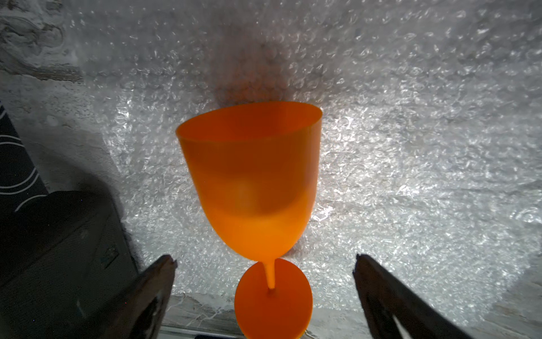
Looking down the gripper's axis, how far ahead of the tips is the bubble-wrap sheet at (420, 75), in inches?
The bubble-wrap sheet at (420, 75): 3.2 inches.
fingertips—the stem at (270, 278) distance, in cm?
About 8.6 centimetres.
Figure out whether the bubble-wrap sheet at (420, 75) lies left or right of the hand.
It's right for the bubble-wrap sheet at (420, 75).
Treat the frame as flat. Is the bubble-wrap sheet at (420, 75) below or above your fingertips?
In the frame, the bubble-wrap sheet at (420, 75) is above the fingertips.
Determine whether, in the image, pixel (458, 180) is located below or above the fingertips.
In the image, pixel (458, 180) is above the fingertips.
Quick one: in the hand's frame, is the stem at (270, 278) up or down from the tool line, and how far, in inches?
Go 2.9 inches down.
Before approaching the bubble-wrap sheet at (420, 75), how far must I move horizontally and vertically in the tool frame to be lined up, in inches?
Shift 4.2 inches right and 3.1 inches up.
